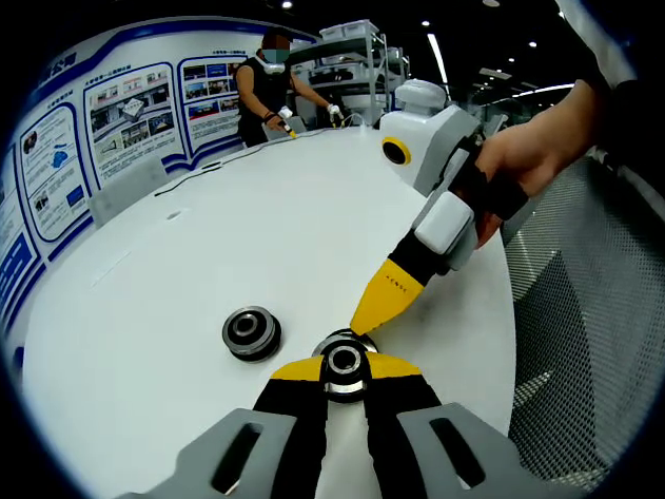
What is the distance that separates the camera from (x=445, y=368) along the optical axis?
121 millimetres

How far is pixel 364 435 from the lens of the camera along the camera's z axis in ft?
0.311

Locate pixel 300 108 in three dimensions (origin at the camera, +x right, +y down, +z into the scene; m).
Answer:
(-0.495, -2.143, 2.882)

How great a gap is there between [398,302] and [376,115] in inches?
101.84

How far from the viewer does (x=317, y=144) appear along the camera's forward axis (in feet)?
2.913

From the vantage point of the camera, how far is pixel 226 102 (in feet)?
6.260

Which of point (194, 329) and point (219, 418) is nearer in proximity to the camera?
point (219, 418)

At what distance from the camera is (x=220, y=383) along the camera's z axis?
0.413 ft

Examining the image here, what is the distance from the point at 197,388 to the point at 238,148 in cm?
274.0

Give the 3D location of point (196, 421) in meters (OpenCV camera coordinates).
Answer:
(-0.096, 0.118, 0.098)

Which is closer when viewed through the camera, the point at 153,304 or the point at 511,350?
the point at 511,350

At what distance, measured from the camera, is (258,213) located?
1.132ft

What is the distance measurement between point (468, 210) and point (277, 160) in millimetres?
690

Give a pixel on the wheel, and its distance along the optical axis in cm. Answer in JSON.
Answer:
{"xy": [345, 361], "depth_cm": 12.2}

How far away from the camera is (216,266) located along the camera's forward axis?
24.1 centimetres

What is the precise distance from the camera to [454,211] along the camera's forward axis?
10.9cm

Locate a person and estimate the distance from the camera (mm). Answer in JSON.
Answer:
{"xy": [269, 81], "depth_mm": 1142}

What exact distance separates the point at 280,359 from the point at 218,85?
2736mm
